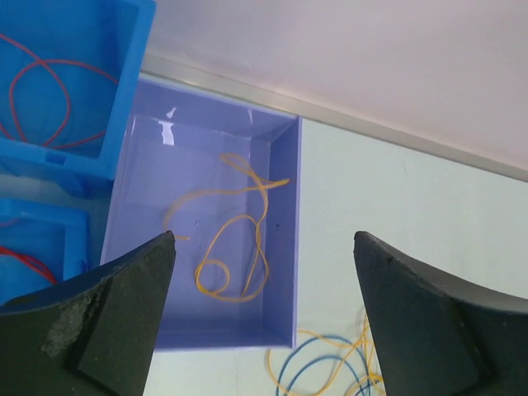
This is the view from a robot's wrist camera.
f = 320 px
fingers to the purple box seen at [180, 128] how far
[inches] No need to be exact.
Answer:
About 10 in from the purple box seen at [180, 128].
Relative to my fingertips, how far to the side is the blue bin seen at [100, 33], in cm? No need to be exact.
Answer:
15 cm left, roughly.
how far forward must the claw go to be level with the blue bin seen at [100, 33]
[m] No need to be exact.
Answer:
0.22 m more.
